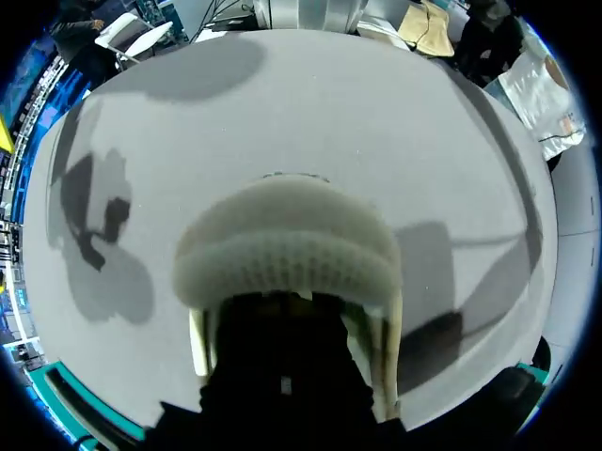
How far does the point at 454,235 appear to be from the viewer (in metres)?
0.147

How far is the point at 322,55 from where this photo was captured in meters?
0.165

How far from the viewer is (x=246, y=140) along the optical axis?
151 mm

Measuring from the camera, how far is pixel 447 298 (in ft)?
0.463

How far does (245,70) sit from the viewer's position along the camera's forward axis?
160 millimetres

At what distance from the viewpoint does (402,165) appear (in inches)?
5.98

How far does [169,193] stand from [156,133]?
0.242 ft

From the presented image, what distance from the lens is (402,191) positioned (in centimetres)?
14.9

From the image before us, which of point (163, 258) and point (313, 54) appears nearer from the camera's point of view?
point (163, 258)

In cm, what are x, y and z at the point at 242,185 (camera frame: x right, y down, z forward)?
(-4.0, -3.0, 14.6)

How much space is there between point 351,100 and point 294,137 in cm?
7.3

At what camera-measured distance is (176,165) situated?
147 millimetres

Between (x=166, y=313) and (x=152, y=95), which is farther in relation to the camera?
(x=152, y=95)

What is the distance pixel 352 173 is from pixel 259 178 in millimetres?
73

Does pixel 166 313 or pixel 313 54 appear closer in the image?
pixel 166 313

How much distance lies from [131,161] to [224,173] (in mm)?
117

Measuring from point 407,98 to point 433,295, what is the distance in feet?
0.677

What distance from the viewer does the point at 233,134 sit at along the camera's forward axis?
15.1 cm

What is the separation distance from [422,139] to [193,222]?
8.80 inches

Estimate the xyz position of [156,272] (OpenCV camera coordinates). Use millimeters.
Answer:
(-119, 41, 137)

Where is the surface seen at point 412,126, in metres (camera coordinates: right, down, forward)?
(0.118, -0.099, 0.157)
